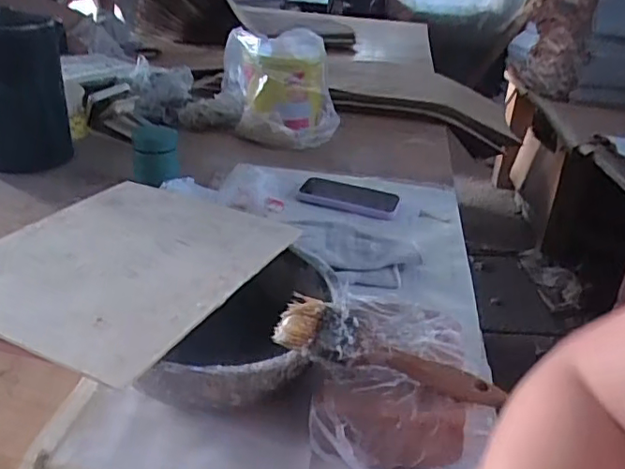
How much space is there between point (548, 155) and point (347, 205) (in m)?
1.37

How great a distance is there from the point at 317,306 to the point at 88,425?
0.678 feet

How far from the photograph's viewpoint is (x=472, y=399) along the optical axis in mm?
425

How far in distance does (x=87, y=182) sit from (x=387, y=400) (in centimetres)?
66.0

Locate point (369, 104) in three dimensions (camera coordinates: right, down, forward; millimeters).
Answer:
(130, -297, 1317)

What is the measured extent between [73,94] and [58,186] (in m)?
0.26

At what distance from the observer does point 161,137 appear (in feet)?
2.81

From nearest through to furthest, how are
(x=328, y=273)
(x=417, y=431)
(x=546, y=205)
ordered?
(x=417, y=431) → (x=328, y=273) → (x=546, y=205)

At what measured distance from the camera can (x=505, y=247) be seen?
2243mm

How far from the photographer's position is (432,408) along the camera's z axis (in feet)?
1.38

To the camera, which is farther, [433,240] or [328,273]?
[433,240]

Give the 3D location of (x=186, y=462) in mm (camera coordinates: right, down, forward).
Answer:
(-96, 173, 432)

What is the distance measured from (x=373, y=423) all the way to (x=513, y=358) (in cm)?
142.7

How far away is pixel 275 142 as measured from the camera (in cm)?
108.1

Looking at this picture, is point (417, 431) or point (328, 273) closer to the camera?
point (417, 431)

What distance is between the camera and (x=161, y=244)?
0.56 m

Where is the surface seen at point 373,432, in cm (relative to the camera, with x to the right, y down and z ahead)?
(4.5, 14.6, 42.4)

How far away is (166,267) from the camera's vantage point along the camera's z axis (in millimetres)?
518

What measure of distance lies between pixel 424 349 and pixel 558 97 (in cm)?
199.9

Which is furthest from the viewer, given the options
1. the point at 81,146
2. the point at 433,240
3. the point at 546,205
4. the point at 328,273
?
the point at 546,205

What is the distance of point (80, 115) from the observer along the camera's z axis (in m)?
1.06

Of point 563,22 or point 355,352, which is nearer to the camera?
point 355,352

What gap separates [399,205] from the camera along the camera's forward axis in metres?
0.88
